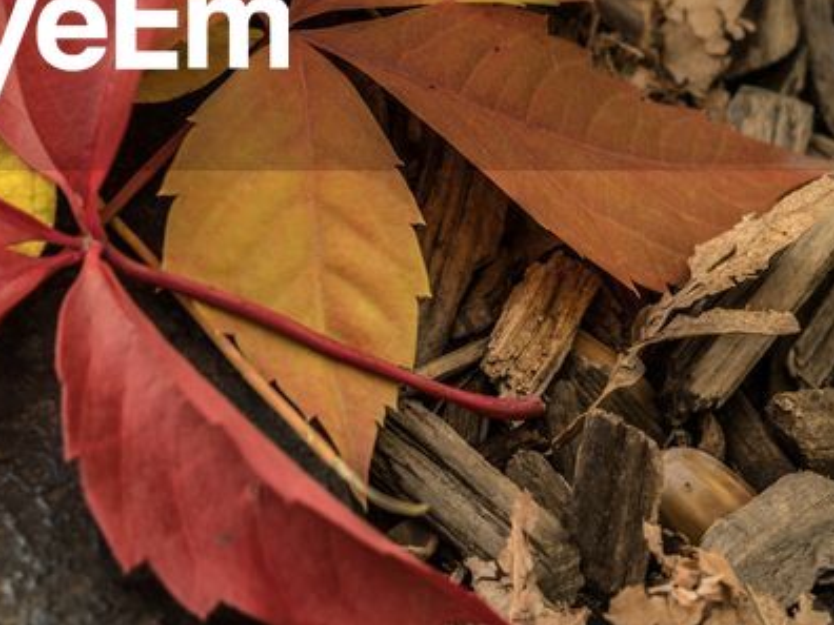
* **distance from camera to the orange leaf at (569, 137) (cm):** 43
